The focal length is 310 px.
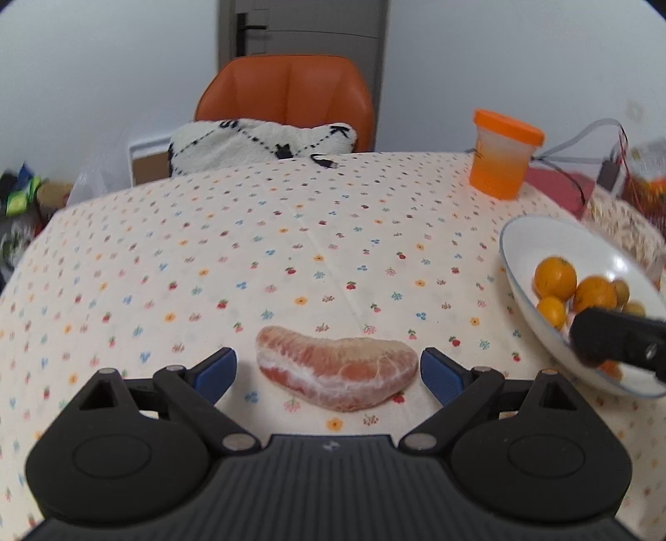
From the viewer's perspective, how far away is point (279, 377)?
146 millimetres

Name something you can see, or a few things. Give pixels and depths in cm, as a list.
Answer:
- bowl [537,237]: 24.1 cm
- peeled pink pomelo segment [338,377]: 13.9 cm
- orange-lidded tub [502,154]: 32.8 cm
- orange chair [287,100]: 75.6 cm
- white cushion [258,144]: 67.8 cm

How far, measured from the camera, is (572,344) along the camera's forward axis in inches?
5.01

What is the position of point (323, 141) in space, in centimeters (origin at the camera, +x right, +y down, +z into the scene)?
(-1.8, -32.7, 69.2)

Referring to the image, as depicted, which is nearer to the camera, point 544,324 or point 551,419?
point 551,419

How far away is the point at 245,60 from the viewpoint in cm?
69.9

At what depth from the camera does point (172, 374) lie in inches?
3.45

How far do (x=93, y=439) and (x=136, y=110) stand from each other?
1.629 m

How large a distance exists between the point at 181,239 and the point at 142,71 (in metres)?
1.422

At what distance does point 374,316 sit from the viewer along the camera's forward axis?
19.7cm

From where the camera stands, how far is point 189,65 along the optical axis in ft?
3.603

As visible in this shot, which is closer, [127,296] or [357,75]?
[127,296]

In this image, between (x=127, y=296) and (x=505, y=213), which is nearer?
(x=127, y=296)

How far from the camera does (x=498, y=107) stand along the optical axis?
875mm

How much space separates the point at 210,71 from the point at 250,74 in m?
0.723

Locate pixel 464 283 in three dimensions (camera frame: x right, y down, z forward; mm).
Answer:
(105, 4, 227)

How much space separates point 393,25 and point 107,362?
1.814 m

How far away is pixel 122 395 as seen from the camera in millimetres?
71
